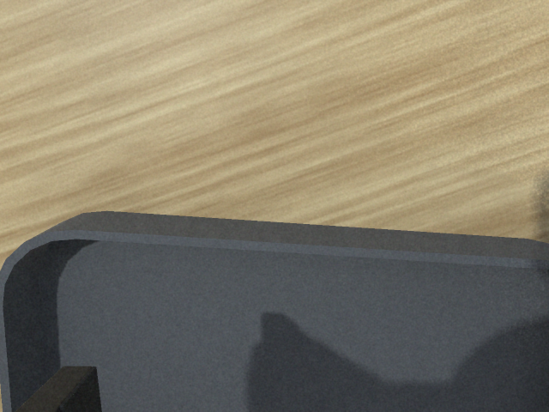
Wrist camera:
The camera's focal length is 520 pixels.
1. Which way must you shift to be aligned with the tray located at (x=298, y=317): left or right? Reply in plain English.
To center on the tray located at (x=298, y=317), the arm must translate left.
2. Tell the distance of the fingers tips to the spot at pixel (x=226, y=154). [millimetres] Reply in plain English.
From the end effector fingertips to the spot at pixel (x=226, y=154) it is 104 millimetres.
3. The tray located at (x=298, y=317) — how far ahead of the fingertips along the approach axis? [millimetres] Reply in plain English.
For the fingertips to be even with the tray located at (x=298, y=317), the arm must advance 84 millimetres.
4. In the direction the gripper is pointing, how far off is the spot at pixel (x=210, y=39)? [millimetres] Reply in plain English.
Along where the gripper points, the separation between its tips and the spot at pixel (x=210, y=39) is 87 millimetres.
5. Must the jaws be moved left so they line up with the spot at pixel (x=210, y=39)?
Yes
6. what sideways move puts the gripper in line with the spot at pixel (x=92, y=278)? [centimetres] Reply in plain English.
The side offset from the fingertips to the spot at pixel (x=92, y=278) works out to 9 centimetres to the left.
